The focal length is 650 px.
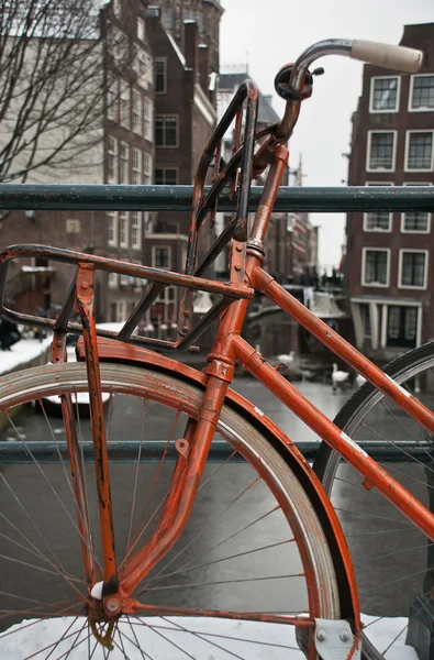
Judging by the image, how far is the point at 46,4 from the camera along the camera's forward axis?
32.9ft

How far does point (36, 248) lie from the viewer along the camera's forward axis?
90cm

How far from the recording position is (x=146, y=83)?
2625cm

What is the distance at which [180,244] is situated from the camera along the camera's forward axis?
90.1 ft

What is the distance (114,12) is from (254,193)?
13.2 meters

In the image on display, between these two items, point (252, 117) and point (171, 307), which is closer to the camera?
point (252, 117)

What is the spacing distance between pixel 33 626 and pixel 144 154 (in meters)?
25.8

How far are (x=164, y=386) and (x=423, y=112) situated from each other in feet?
87.1

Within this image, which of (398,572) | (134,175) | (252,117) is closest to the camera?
(252,117)

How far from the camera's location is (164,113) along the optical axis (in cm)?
2831

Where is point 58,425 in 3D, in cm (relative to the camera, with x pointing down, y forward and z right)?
(268, 1841, -447)

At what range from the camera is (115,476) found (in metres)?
14.4

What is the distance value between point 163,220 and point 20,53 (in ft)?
54.1

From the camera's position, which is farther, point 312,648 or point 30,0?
point 30,0

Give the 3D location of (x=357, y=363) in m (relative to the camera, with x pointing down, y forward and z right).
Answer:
(0.06, 1.15, 0.25)

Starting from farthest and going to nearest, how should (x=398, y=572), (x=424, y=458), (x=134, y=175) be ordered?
(x=134, y=175), (x=398, y=572), (x=424, y=458)

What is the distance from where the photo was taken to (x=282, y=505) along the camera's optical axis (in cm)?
104

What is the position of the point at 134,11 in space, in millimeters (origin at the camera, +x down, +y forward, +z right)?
(-7057, 14461, -1828)

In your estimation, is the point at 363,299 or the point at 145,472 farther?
the point at 363,299

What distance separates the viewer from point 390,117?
25203 millimetres

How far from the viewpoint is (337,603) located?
1044 millimetres

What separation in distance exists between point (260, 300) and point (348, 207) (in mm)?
39802

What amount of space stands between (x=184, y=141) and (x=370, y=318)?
36.4ft
